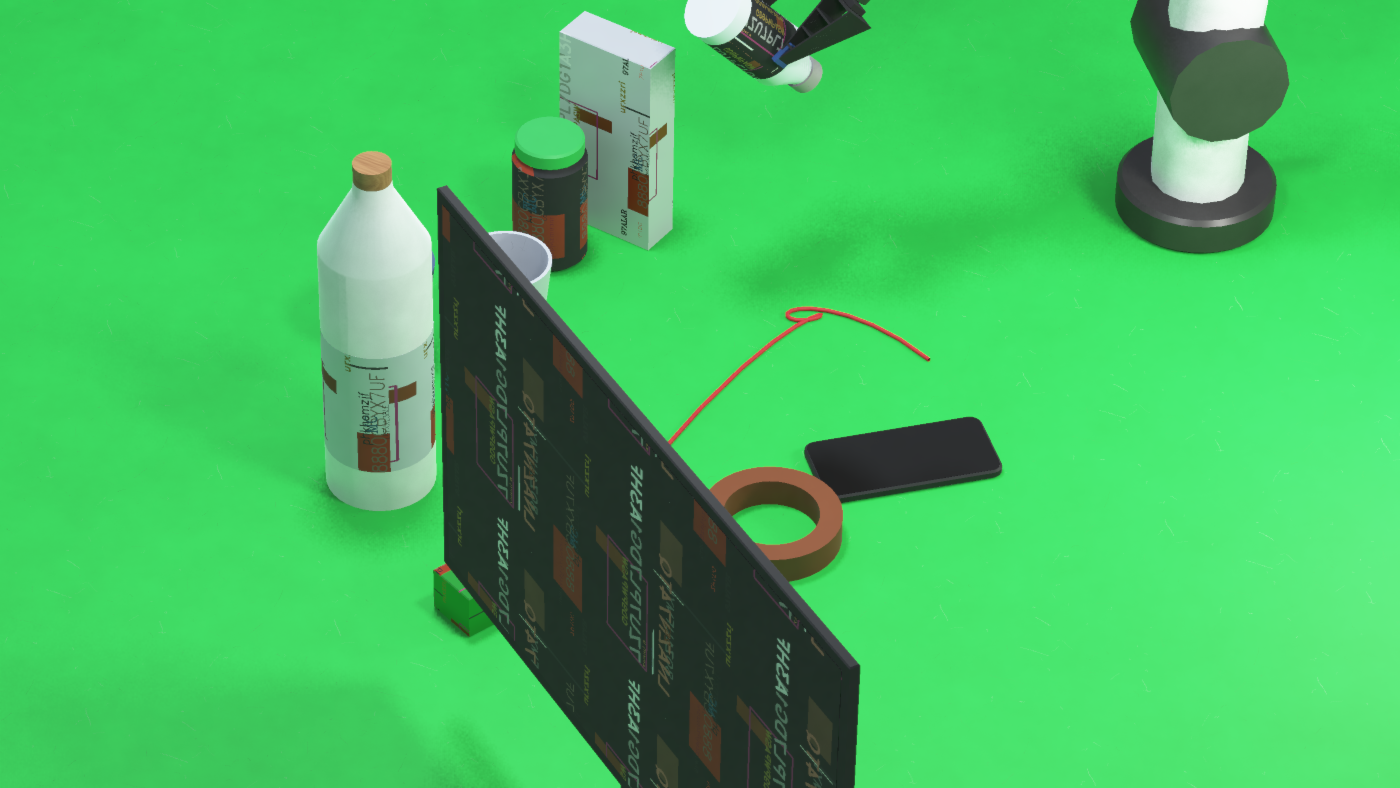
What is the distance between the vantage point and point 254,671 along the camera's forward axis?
12.835 feet

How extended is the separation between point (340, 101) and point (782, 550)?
721mm

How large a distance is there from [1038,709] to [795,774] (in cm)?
57.8

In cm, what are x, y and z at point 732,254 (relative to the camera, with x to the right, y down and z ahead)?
(2.7, -11.7, 432.0)

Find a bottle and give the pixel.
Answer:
(377, 344)

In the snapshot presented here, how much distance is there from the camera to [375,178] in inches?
152.96

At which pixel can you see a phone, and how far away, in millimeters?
(904, 459), 4105 millimeters

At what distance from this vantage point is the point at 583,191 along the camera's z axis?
4.258m

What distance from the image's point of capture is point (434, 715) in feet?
12.723

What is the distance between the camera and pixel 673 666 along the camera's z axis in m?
3.480

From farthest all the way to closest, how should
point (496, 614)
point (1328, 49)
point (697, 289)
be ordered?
point (1328, 49)
point (697, 289)
point (496, 614)

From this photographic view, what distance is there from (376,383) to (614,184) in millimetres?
408

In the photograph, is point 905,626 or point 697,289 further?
point 697,289

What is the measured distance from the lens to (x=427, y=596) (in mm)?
3981

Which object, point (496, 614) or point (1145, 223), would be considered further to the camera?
point (1145, 223)

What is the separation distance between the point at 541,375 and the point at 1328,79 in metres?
1.226

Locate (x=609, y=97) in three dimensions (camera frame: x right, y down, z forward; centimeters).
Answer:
(-7.5, -24.5, 424.7)

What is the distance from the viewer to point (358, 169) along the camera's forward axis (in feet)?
12.755

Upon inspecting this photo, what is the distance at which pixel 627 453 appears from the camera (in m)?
3.436
